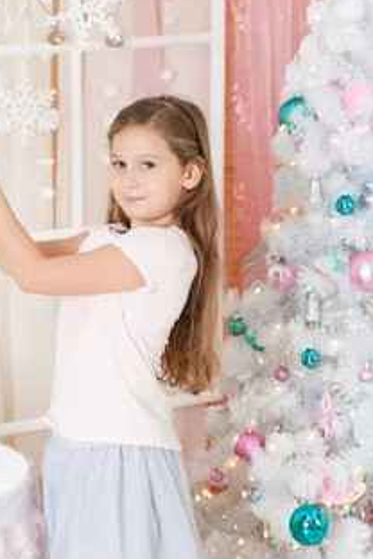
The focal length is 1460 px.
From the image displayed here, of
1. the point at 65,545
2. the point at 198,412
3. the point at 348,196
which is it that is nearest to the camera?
the point at 65,545

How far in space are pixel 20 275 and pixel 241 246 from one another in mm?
1392

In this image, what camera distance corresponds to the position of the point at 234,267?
3837 millimetres

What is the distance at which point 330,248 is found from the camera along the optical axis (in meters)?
3.14

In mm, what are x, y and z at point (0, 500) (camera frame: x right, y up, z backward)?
(-314, -375, -2465)

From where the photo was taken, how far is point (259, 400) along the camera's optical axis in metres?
3.18

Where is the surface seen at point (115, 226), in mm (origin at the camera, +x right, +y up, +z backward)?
(-131, 98, -2699)

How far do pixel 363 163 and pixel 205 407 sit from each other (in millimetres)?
913

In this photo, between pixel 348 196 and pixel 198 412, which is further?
pixel 198 412

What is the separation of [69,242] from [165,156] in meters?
0.29

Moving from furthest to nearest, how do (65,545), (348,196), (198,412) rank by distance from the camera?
(198,412) > (348,196) > (65,545)

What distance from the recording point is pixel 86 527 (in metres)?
2.54

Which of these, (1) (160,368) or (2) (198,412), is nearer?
(1) (160,368)

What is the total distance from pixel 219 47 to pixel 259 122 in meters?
0.27

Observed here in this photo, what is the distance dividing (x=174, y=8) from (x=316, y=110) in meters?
0.60

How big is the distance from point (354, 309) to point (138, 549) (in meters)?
0.83

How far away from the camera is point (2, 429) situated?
332cm

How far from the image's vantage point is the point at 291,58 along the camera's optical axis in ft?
12.3

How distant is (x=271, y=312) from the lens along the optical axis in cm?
323

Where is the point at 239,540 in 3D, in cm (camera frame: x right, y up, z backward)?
(12, -59, -328)

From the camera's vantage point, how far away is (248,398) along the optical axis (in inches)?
126

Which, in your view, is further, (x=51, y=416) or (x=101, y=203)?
(x=101, y=203)

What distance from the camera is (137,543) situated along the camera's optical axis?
253cm
